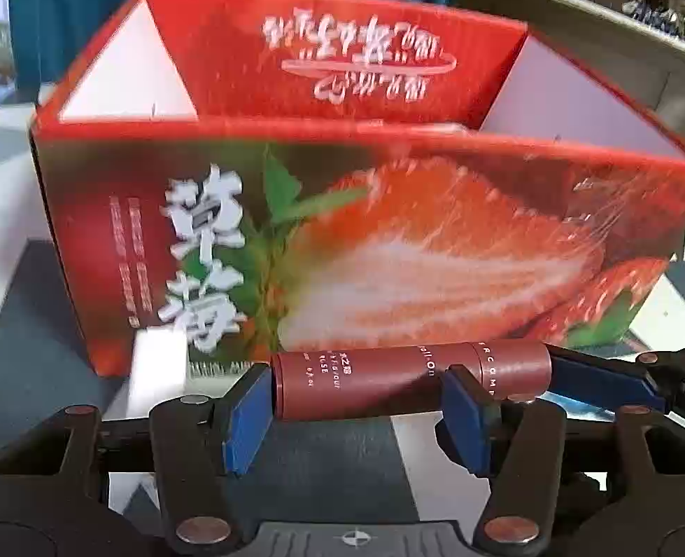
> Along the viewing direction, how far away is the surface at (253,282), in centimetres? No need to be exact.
20 cm
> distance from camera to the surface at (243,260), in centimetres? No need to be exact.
19 cm
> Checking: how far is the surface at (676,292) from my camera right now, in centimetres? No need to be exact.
34 cm
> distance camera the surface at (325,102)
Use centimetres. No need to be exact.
38 cm
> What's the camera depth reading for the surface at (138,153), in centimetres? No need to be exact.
16 cm
